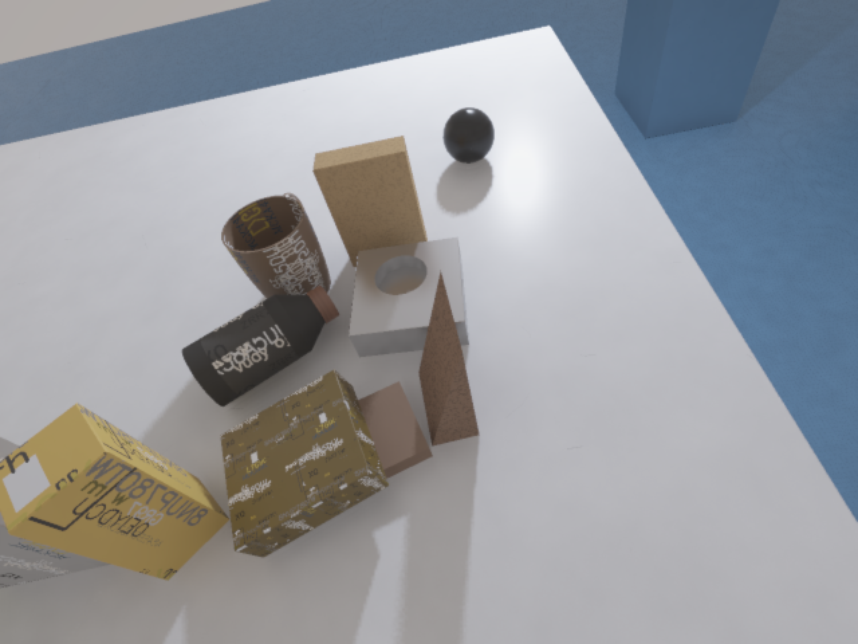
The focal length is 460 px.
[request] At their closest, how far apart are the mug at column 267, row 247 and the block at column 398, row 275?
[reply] 3 centimeters
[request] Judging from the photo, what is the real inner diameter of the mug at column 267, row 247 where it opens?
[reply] 7 centimeters
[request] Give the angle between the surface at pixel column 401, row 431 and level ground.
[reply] 0°
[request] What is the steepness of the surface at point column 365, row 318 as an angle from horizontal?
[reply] 0°
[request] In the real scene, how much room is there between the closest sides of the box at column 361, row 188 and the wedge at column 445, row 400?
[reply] 13 centimeters
